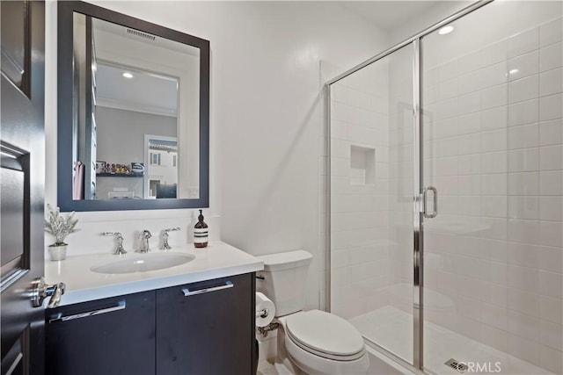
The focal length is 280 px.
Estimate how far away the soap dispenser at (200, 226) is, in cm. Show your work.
Opposite edges: (200, 209), (200, 248)
Real size ≈ 20.2 cm
Size in pixels = 248 - 209 = 39 px
Depth = focal length * real size / size in pixels = 280 * 20.2 / 39 = 145.0 cm
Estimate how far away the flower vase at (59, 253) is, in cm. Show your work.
Opposite edges: (48, 251), (67, 251)
Real size ≈ 7.8 cm
Size in pixels = 67 - 48 = 19 px
Depth = focal length * real size / size in pixels = 280 * 7.8 / 19 = 114.9 cm
